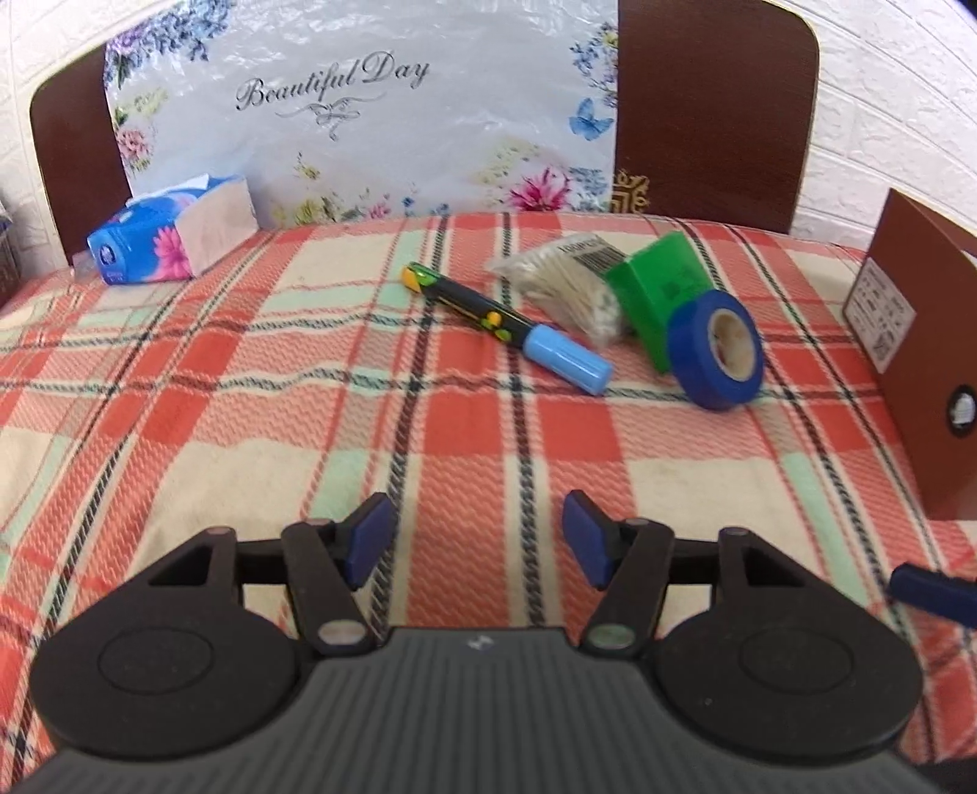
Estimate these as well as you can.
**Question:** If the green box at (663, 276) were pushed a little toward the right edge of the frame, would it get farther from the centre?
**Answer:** yes

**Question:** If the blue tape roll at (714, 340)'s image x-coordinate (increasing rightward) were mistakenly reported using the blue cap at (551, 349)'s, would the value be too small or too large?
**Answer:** too small

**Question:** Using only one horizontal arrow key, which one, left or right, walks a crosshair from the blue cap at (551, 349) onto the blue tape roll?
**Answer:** right

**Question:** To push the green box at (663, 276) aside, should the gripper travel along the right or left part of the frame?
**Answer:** right

